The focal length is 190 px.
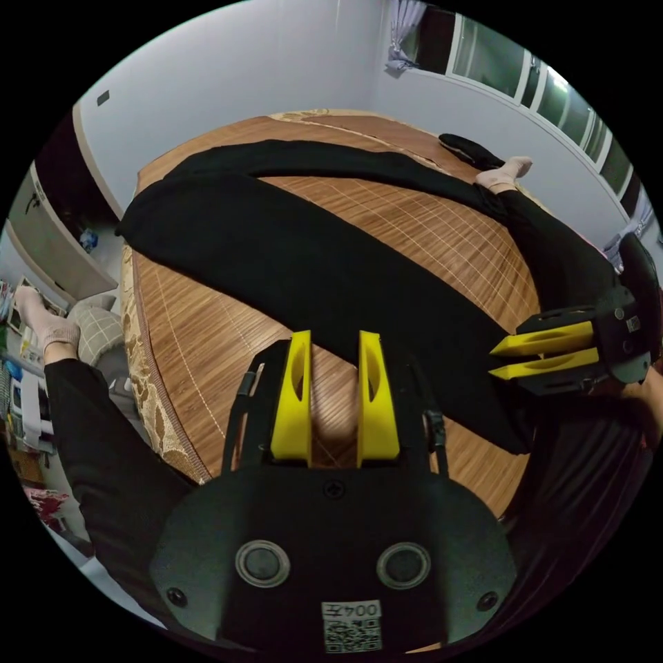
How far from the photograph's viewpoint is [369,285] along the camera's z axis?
245mm

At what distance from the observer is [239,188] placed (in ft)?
0.991

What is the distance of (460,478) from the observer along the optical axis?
0.166 meters

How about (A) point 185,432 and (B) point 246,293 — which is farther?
(B) point 246,293

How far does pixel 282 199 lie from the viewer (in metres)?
0.296

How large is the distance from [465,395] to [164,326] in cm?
39.7

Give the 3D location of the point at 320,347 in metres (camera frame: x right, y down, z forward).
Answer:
(-0.015, 0.011, 0.213)

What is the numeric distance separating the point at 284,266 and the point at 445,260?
25.6 centimetres

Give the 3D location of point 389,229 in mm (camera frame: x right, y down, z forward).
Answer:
(95, -183, 294)

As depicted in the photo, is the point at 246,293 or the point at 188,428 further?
the point at 246,293

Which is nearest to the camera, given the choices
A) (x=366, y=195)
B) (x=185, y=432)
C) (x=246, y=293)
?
(x=185, y=432)

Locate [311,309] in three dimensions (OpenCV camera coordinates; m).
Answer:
(-0.026, -0.032, 0.224)

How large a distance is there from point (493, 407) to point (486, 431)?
0.110 feet

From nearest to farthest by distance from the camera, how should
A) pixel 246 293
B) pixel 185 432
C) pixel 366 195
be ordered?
1. pixel 185 432
2. pixel 246 293
3. pixel 366 195

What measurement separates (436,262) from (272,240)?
258 mm

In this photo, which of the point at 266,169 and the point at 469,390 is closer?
the point at 469,390

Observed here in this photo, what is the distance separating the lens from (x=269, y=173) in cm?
34.2

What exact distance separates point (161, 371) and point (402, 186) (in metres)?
0.575

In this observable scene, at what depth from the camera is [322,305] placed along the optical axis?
0.747 feet

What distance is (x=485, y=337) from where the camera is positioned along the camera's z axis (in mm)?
233

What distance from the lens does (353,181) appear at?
354 mm

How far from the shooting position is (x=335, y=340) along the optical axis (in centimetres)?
21.4

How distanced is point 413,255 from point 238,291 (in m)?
0.259
